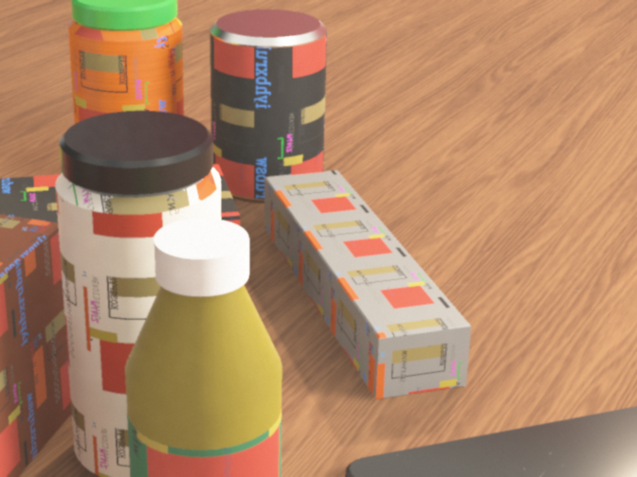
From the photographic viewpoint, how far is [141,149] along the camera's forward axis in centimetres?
48.1

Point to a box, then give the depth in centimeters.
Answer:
(367, 286), 63.4 centimeters

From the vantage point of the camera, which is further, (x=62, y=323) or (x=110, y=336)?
(x=62, y=323)

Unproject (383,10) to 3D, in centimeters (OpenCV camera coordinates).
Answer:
(6.4, -22.5, 124.3)

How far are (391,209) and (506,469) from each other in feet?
0.960

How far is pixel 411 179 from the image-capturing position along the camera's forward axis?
2.797ft

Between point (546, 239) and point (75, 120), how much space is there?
313 mm

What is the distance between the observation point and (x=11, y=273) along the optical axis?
1.664 feet

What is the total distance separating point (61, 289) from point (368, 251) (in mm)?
183

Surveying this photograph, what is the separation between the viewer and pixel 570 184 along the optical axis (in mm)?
851

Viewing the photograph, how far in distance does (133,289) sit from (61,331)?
0.286 feet

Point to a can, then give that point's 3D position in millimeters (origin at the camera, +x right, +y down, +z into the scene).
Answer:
(266, 97), at (-32, -87, 775)

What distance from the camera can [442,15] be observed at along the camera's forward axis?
123.1 centimetres

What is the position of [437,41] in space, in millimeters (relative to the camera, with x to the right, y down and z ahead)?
(108, -180, 1152)

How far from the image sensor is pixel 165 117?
1.684ft

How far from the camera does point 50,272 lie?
54.2 centimetres

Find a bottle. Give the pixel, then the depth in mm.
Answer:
[203,363], 395 mm

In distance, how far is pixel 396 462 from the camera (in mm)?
543
